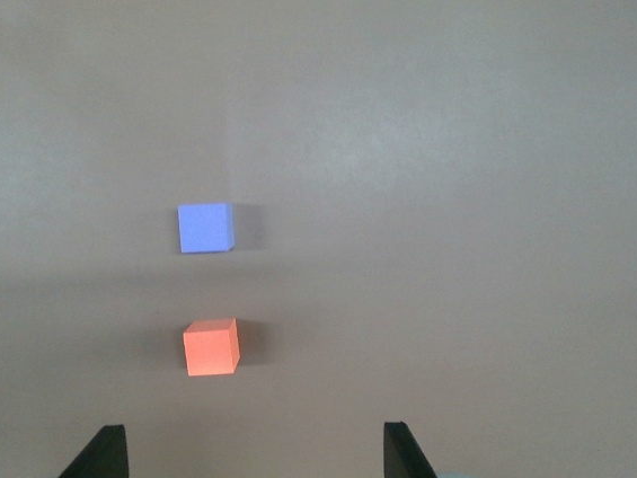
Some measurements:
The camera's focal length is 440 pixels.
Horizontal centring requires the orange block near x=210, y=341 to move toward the right.
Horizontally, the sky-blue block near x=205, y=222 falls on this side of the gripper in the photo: left
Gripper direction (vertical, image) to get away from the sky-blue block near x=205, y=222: down.
